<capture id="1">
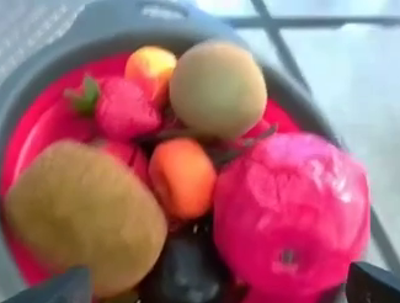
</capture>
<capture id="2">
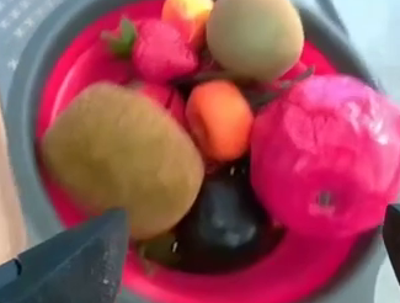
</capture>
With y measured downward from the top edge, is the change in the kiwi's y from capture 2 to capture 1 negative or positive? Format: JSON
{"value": "positive"}
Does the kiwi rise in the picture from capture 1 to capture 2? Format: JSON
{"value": "yes"}
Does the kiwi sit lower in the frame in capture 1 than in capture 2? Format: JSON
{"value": "yes"}
